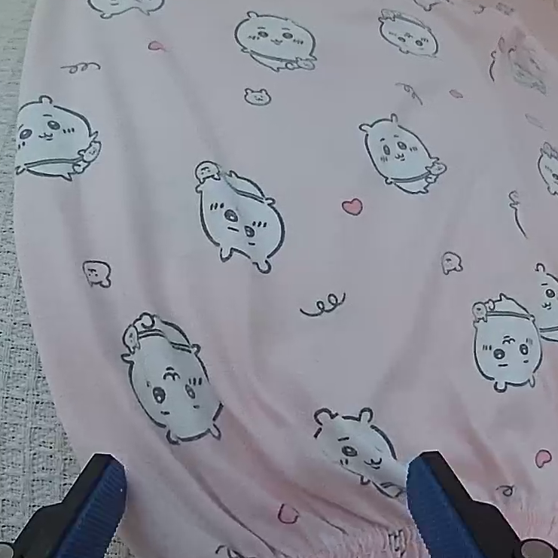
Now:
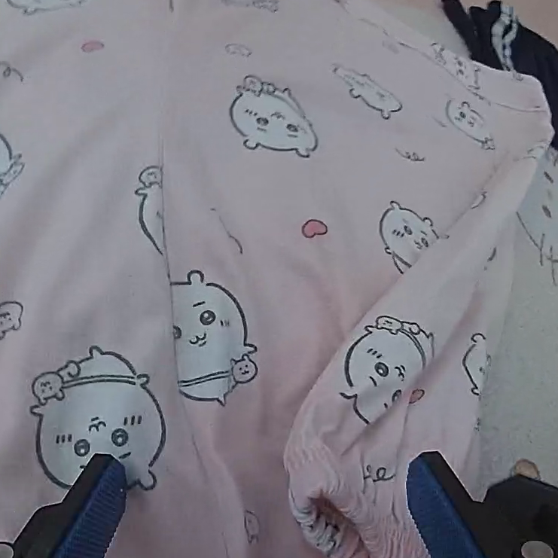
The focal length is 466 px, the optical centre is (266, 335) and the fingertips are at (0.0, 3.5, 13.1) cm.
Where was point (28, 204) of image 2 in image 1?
[459, 195]
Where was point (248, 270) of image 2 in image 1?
out of view
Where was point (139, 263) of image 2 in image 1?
[519, 249]
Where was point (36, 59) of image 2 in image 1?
[424, 91]
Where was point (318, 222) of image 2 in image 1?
out of view
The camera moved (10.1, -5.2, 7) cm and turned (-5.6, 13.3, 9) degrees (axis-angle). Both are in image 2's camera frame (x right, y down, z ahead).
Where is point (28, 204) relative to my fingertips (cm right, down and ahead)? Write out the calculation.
Match in image 1: (459, 195)
Lens distortion: too large to triangulate
Depth ≈ 12.8 cm
Right of the camera ≈ -7.5 cm
Down from the camera ≈ -4.1 cm
From the fingertips = (right, down, depth) - fingertips = (-7.5, -4.1, 12.8) - (0.0, 3.5, 13.1) = (-7.5, -7.6, -0.3) cm
Would the fingertips close on that exact spot? no
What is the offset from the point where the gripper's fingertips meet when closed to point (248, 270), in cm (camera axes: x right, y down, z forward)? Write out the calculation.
Match in image 1: out of view, so can't triangulate
Depth ≈ 15.8 cm
Right of the camera = (x - centre x) · depth / focal length = (248 - 266) · 15.8 / 466 = -0.6 cm
Down from the camera = (y - centre y) · depth / focal length = (270 - 335) · 15.8 / 466 = -2.2 cm
From the fingertips = (right, down, depth) - fingertips = (-0.6, -2.2, 15.8) - (0.0, 3.5, 13.1) = (-0.6, -5.7, 2.7) cm
Would the fingertips close on that exact spot? no
